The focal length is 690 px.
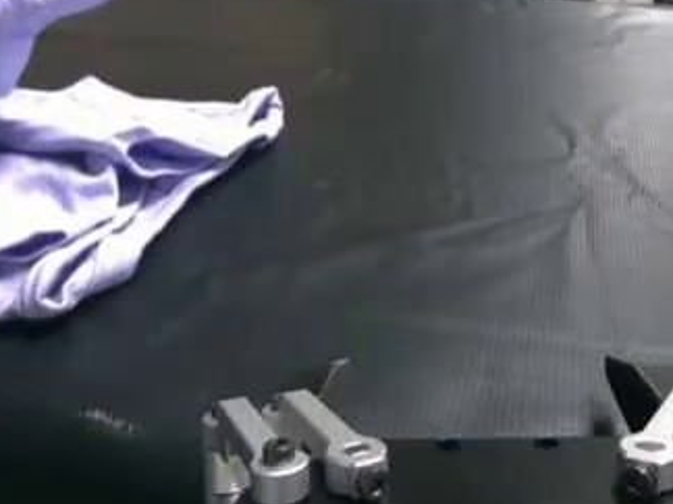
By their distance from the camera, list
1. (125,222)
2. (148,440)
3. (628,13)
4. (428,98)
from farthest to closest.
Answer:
(628,13)
(428,98)
(125,222)
(148,440)

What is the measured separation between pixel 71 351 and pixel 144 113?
16.2cm

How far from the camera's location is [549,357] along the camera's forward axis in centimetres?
24.8

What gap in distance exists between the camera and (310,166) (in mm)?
390

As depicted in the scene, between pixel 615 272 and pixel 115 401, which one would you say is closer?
pixel 115 401

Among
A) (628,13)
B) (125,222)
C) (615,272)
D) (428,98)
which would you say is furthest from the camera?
(628,13)

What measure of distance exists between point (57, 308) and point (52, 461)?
6.3cm

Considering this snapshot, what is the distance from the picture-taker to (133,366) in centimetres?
26.8

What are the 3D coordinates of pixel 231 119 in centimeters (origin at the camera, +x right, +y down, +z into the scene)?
(-5.8, -7.5, 39.7)

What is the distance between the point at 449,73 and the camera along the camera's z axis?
0.50 m

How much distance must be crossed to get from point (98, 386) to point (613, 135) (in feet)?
1.01

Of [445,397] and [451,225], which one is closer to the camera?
[445,397]

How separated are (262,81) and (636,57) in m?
0.29

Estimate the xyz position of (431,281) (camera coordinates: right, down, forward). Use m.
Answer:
(0.041, 0.012, 0.293)

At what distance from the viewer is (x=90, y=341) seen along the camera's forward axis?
0.925ft

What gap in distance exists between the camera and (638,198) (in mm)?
333

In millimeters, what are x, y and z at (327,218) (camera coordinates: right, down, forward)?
(-3, -17, 342)

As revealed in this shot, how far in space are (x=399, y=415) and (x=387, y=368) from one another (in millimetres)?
23

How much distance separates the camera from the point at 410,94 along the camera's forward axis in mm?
467

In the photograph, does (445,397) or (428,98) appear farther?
(428,98)

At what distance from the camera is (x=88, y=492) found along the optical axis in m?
0.23

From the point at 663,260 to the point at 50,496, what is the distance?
250 mm

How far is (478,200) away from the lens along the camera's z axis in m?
0.34
